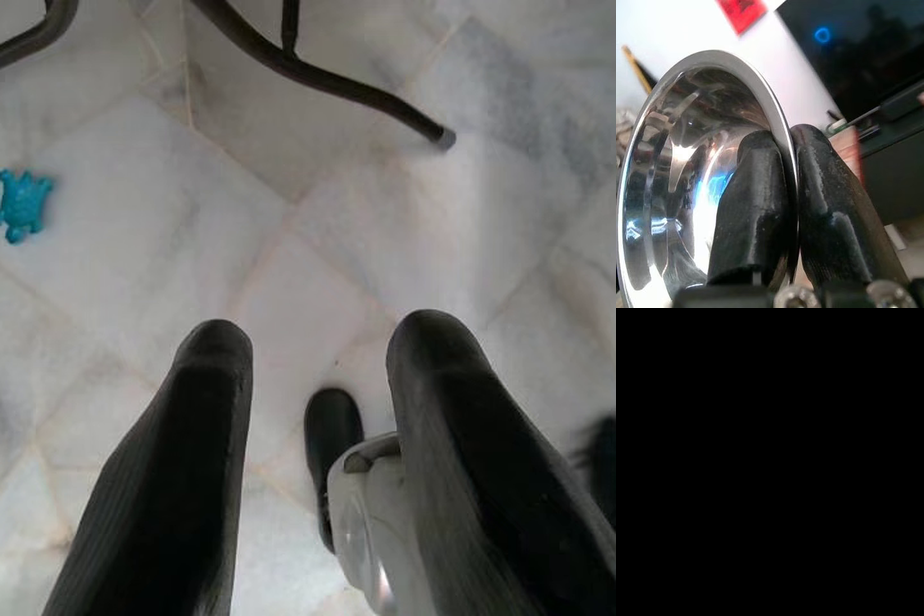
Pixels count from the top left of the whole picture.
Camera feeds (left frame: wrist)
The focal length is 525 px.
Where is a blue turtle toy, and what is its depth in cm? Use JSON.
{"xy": [23, 205], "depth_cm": 62.1}
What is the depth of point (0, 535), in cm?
62.3
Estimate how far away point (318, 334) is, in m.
0.626
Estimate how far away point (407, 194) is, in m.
0.632
